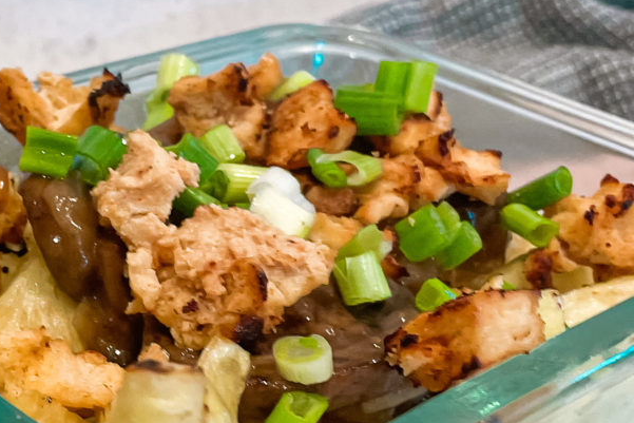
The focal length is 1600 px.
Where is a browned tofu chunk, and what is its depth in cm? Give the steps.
Position in the image: (467, 335)
Endpoints: (391, 363), (537, 312)
Size in the image = sqrt((537 - 391)^2 + (363 - 312)^2) = 155 px
Physical size ≈ 3.2 cm
Distance from the camera = focal length * physical size / size in the image = 1600 * 3.2 / 155 = 33.0 cm
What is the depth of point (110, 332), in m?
0.358
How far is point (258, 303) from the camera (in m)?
0.331
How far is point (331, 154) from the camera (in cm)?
39.4
